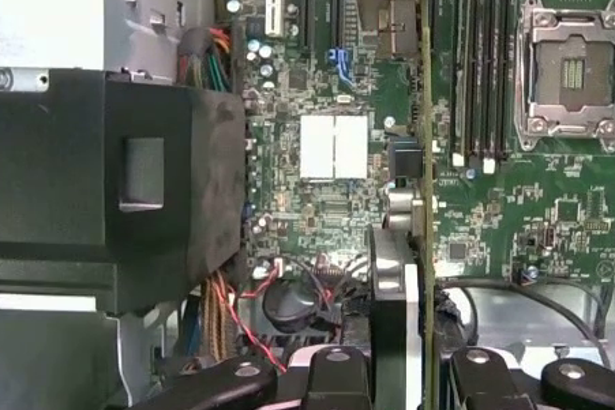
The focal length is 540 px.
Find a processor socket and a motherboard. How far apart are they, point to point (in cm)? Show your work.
Processor socket: at (572, 81), depth ~ 35.5 cm
Motherboard: at (566, 117), depth ~ 35.5 cm
Difference across the image ~ 2.5 cm
Depth difference = 35.5 - 35.5 = 0.0 cm
Total distance = sqrt(difference across the image**2 + depth difference**2) = sqrt(2.5**2 + 0.0**2) = 2.5 cm
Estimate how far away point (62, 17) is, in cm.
21.1
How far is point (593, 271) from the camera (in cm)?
36.6
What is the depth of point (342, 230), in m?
0.364
